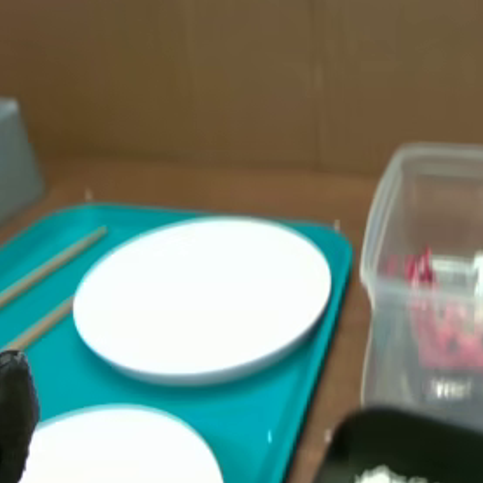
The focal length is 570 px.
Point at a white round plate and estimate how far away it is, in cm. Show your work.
Position in the image: (199, 300)
Edges: (77, 326), (328, 276)
Size in pixels = √((328 − 77)² + (326 − 276)²) = 256 px
Real size ≈ 17.8 cm
Depth = focal length × real size / size in pixels = 570 × 17.8 / 256 = 39.6 cm
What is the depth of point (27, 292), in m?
0.45
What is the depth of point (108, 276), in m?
0.44
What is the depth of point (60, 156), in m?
0.74
